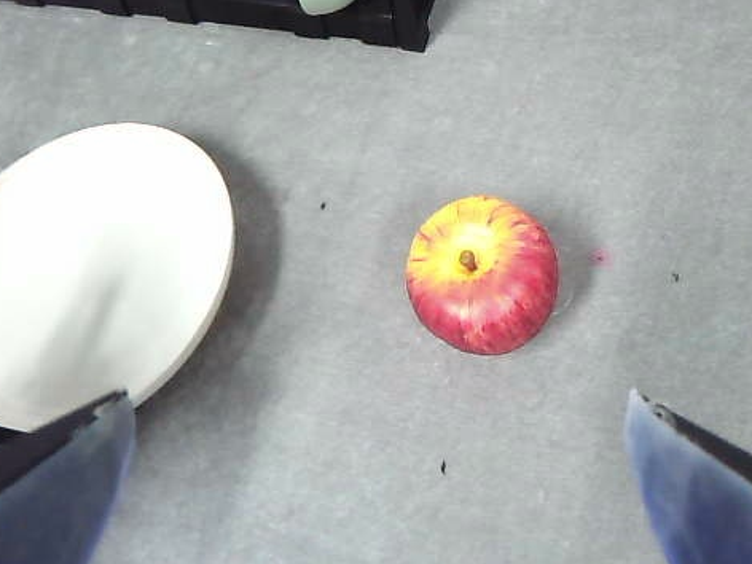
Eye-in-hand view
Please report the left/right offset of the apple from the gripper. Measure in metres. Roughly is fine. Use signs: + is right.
0.04
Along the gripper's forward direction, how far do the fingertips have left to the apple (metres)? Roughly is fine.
0.18
